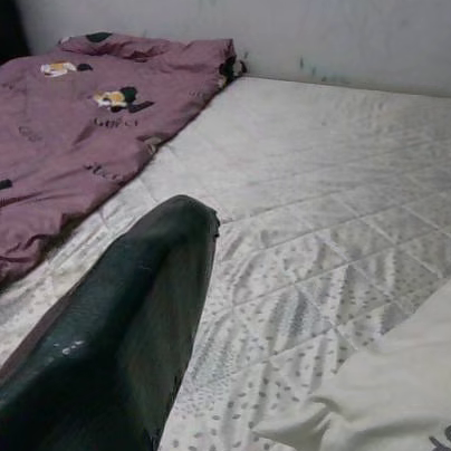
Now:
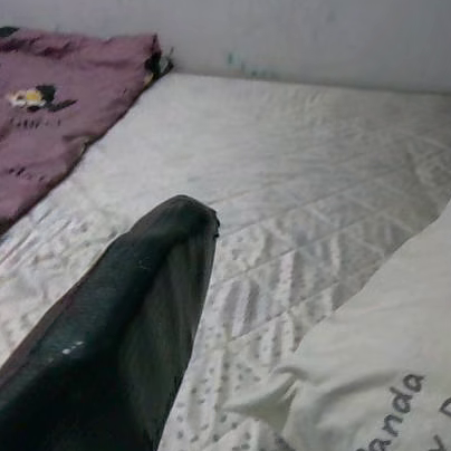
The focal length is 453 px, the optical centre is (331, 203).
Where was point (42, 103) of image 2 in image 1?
[124, 104]
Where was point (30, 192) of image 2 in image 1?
[103, 189]
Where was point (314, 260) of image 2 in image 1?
[367, 276]
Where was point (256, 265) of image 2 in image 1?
[306, 276]
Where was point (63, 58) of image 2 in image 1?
[147, 61]
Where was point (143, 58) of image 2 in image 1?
[218, 62]
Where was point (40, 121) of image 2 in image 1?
[120, 121]
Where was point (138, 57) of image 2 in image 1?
[214, 61]
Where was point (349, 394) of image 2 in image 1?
[384, 437]
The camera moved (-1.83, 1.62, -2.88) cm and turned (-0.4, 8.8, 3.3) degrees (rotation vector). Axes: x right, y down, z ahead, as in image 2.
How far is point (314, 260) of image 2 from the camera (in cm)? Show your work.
Match in image 1: (367, 276)
Lens distortion: small
With the camera's turn undone = (367, 276) rotated by (0.4, -8.8, -3.3) degrees = (301, 272)
Parallax in x = 301 - 314 = -13 px
Pixels from centre = 301 - 331 = -30 px
Depth = (focal length * move right - pixels from centre * move ahead) / parallax = (453 * (-1.83) - (-30) * (-2.88)) / (-13) = (-828.99 - 86.4) / (-13) = -915.39 / (-13) = 70.4 cm
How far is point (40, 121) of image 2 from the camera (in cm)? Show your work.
Match in image 1: (120, 121)
Lens distortion: small
With the camera's turn undone = (120, 121) rotated by (0.4, -8.8, -3.3) degrees = (23, 126)
Parallax in x = 23 - 40 = -17 px
Pixels from centre = 23 - 331 = -308 px
Depth = (focal length * move right - pixels from centre * move ahead) / parallax = (453 * (-1.83) - (-308) * (-2.88)) / (-17) = (-828.99 - 887.04) / (-17) = -1716.03 / (-17) = 100.9 cm
